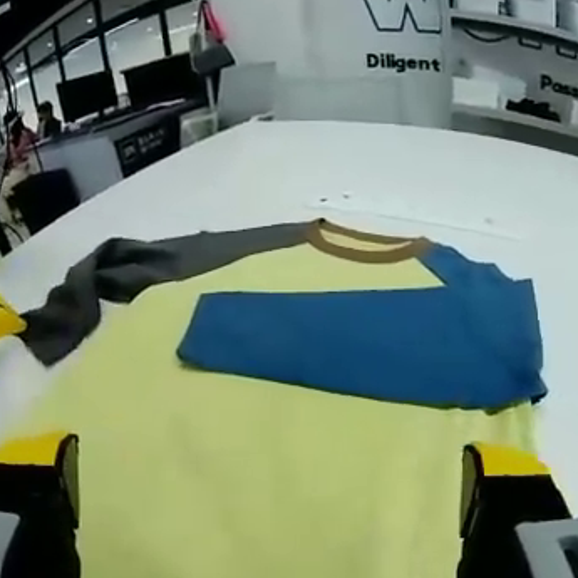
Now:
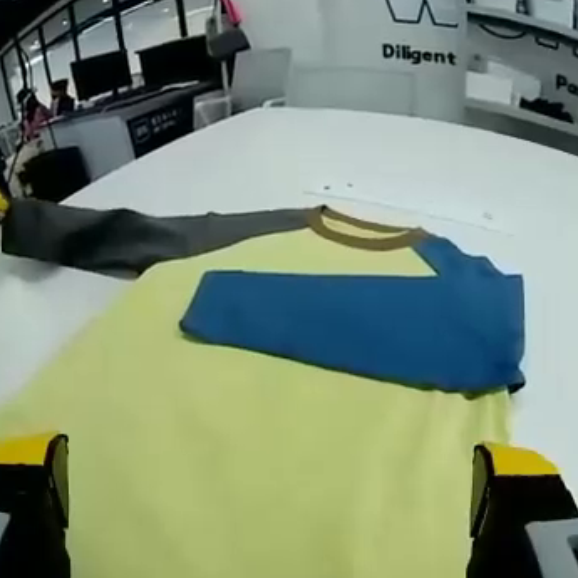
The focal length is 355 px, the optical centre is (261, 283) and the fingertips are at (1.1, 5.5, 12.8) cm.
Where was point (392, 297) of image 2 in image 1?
[400, 311]
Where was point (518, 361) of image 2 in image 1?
[538, 370]
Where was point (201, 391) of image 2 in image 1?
[204, 424]
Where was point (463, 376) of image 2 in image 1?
[482, 391]
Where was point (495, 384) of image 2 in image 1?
[516, 397]
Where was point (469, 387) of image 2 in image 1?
[490, 402]
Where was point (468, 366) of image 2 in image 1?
[486, 379]
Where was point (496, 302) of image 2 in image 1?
[508, 310]
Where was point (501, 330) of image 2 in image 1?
[517, 340]
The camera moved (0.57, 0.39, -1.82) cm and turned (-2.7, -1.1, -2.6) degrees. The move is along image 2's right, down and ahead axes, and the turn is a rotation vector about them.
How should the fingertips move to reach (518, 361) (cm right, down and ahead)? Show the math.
In image 1: (538, 370)
Lens distortion: too large to triangulate
Depth ≈ 20.0 cm
Right of the camera ≈ 18.3 cm
Down from the camera ≈ 5.5 cm
From the fingertips = (right, down, depth) - fingertips = (18.3, 5.5, 20.0) - (1.1, 5.5, 12.8) = (17.2, 0.0, 7.2) cm
Between the fingers? no
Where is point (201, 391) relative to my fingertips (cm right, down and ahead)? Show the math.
In image 1: (204, 424)
Lens distortion: too large to triangulate
Depth ≈ 24.1 cm
Right of the camera ≈ -4.2 cm
Down from the camera ≈ 7.6 cm
From the fingertips = (right, down, depth) - fingertips = (-4.2, 7.6, 24.1) - (1.1, 5.5, 12.8) = (-5.3, 2.1, 11.3) cm
Between the fingers? no
